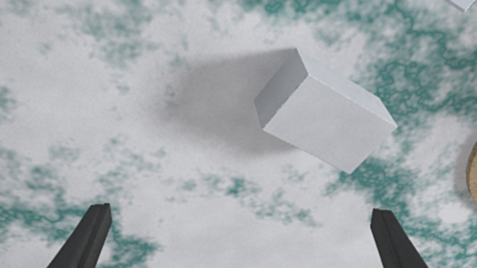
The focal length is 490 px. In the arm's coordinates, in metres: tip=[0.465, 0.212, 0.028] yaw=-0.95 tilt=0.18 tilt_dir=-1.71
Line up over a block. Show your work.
Block: pixel (322, 112)
Going straight down, the gripper lands at: (213, 37)
Gap right in the image: about 0.044 m
Gap up in the image: about -0.026 m
Image right, in the arm's axes = (cos(yaw), sin(yaw)) = (cos(-0.95), sin(-0.95)) = (0.582, -0.813)
Image up, in the arm's axes = (-sin(yaw), cos(yaw)) = (0.813, 0.582)
Move = gap right * image right + gap up * image up = 0.044 * (0.582, -0.813) + (-0.026) * (0.813, 0.582) = (0.004, -0.051) m
New position = tip + move = (0.465, 0.212) + (0.004, -0.051) = (0.469, 0.161) m
Distance to move = sqrt(0.004^2 + (-0.051)^2) = 0.051 m
Lined up already (within 0.02 m)? 0.051 >= 0.02, so no
